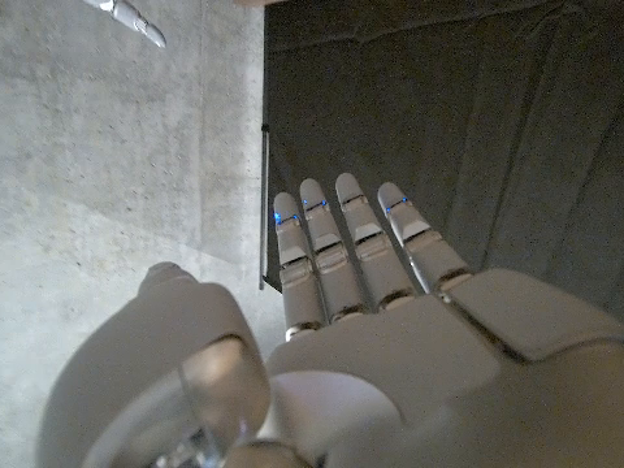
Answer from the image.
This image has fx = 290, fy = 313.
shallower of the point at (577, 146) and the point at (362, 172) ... point at (577, 146)
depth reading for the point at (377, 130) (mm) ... 709
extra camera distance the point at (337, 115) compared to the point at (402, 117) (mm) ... 129
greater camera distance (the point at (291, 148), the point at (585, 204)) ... point at (291, 148)
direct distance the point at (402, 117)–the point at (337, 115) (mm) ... 195
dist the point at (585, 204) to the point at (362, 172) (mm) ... 437
